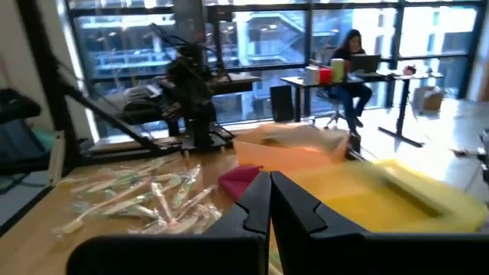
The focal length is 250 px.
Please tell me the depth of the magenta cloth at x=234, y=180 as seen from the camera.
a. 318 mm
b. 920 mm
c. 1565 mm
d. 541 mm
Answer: d
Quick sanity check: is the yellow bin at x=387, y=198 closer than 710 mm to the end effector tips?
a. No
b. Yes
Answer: b
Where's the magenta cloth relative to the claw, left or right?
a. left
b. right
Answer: a
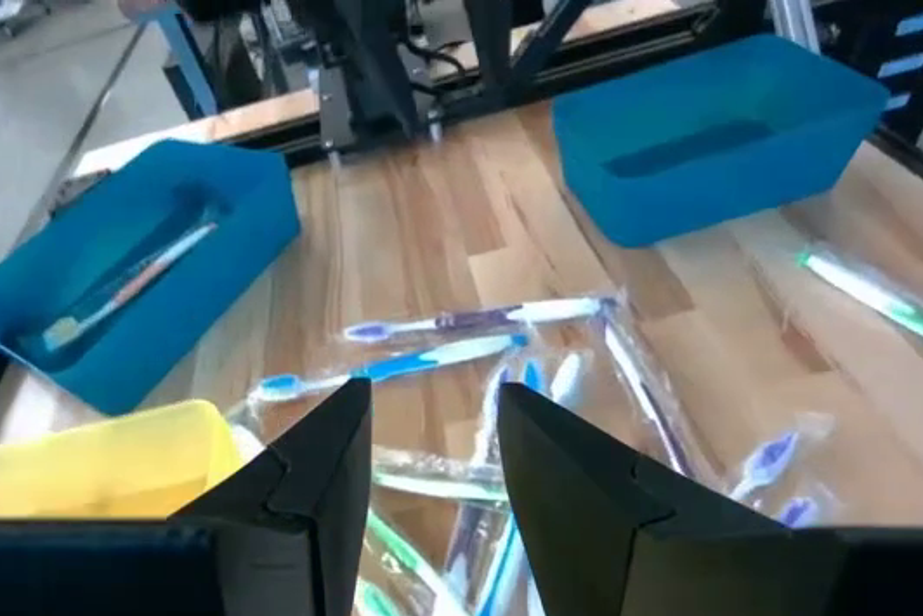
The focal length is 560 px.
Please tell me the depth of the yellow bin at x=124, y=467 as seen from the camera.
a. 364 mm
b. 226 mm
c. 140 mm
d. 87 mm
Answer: a
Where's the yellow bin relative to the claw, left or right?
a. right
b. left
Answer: b
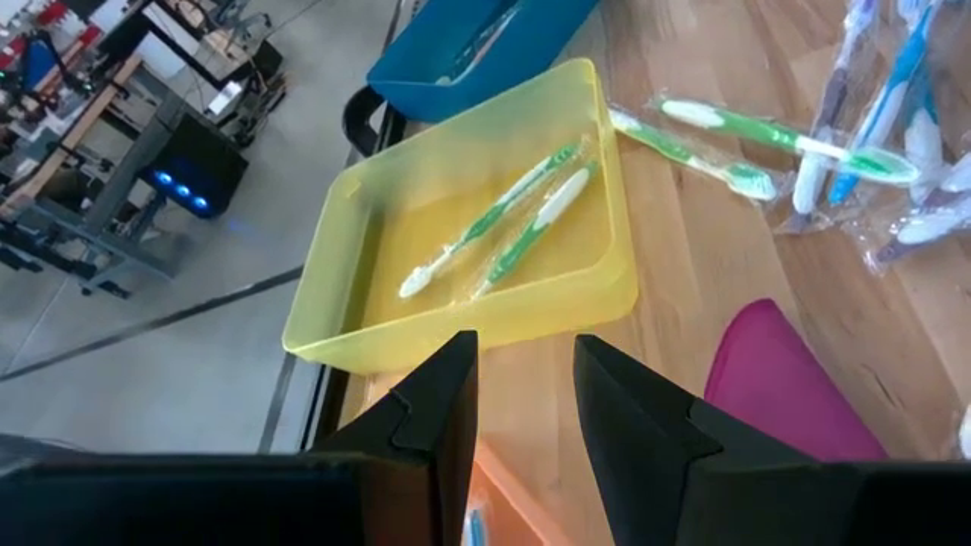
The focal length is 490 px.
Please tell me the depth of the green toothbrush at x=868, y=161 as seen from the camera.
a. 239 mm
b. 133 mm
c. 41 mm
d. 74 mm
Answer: a
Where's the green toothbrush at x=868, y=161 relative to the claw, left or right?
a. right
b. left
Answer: a
